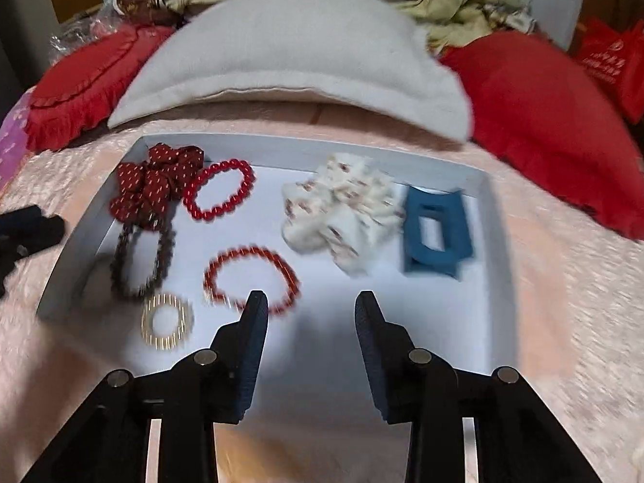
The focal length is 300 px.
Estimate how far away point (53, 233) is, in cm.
12.6
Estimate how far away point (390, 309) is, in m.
0.187
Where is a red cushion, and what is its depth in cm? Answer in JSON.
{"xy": [541, 115], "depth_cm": 24.5}
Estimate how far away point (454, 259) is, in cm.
17.8
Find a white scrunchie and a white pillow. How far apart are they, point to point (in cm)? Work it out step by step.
White scrunchie: at (347, 209), depth ≈ 17.5 cm
White pillow: at (336, 43), depth ≈ 24.6 cm
Gap in the image plane ≈ 16.3 cm
Depth gap = 24.6 − 17.5 = 7.1 cm
Distance = √(gap in the image plane² + depth gap²) = √(16.3² + 7.1²) = 17.8 cm
